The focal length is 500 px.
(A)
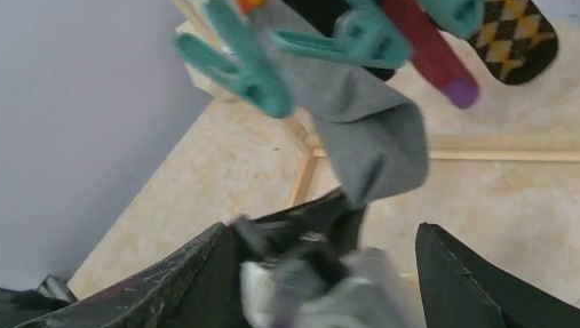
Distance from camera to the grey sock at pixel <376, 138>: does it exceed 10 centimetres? yes
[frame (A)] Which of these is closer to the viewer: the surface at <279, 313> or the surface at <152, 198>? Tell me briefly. The surface at <279, 313>, it seems.
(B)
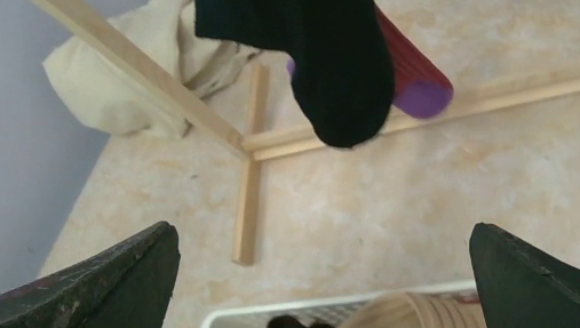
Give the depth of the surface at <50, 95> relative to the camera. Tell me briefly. Around 77.3 centimetres.
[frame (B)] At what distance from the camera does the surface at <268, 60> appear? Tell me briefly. 69.5 centimetres or so.
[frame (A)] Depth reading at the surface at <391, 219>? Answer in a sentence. The depth is 61.4 centimetres.
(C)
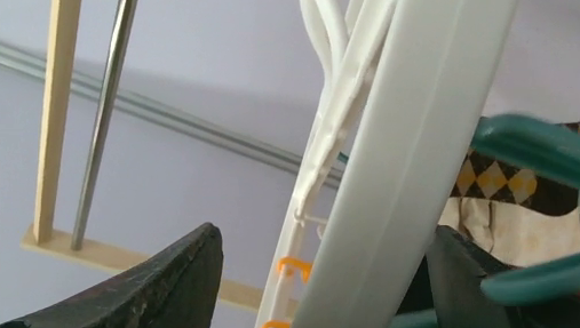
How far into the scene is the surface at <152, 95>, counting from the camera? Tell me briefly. About 91.5 centimetres.
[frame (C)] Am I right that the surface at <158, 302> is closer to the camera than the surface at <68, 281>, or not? yes
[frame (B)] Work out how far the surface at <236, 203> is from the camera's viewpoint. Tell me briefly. 61.2 centimetres from the camera.
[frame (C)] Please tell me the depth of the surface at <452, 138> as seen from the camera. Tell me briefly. Roughly 8.5 centimetres from the viewpoint.
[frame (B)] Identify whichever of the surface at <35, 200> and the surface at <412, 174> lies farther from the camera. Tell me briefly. The surface at <35, 200>, I'd say.
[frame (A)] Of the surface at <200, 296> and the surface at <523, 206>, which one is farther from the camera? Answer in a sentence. That would be the surface at <523, 206>.
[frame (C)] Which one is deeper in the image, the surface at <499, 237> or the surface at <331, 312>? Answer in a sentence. The surface at <499, 237>, it's more distant.
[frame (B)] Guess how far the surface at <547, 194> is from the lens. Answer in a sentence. That's 42.7 centimetres.
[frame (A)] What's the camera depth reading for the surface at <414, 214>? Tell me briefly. Roughly 60.1 centimetres from the viewpoint.
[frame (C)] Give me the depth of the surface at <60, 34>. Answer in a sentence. I'd estimate 30.6 centimetres.
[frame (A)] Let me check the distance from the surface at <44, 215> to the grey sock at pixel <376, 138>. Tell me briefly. roughly 71.4 centimetres
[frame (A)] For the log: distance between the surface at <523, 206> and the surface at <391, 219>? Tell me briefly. ~15.8 centimetres
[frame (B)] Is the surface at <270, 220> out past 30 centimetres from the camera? yes
